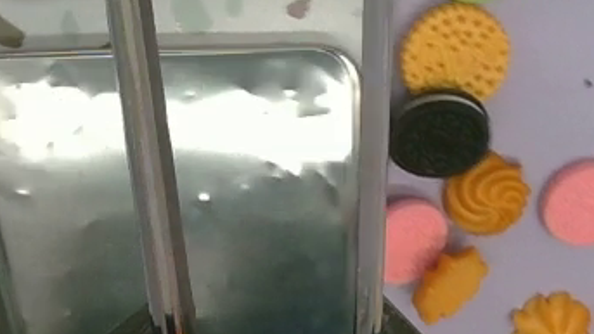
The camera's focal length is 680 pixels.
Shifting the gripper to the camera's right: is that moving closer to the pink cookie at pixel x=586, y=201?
Yes
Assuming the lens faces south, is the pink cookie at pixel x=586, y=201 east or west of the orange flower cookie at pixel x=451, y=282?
West
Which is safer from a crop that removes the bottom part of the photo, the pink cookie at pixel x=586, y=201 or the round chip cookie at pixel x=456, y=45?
The round chip cookie
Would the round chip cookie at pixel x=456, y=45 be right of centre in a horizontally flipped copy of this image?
No
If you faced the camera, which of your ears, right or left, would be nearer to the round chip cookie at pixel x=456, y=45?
Left
